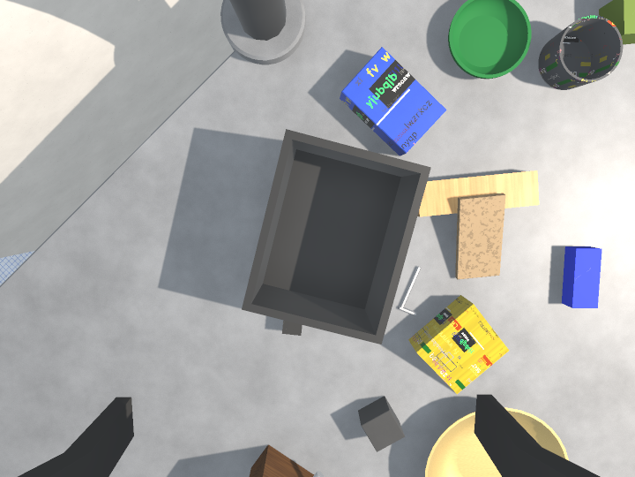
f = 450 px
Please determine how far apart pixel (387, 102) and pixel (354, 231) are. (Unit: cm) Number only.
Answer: 14
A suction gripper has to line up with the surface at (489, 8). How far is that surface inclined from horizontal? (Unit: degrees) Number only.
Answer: 40
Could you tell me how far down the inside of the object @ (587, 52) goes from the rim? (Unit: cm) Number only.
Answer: 5
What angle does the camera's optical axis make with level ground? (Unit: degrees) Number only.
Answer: 84
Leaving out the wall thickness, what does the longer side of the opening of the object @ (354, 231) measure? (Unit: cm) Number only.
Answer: 16
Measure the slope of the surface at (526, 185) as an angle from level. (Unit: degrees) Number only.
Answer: 0
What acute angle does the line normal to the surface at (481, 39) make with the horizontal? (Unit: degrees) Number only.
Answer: 90
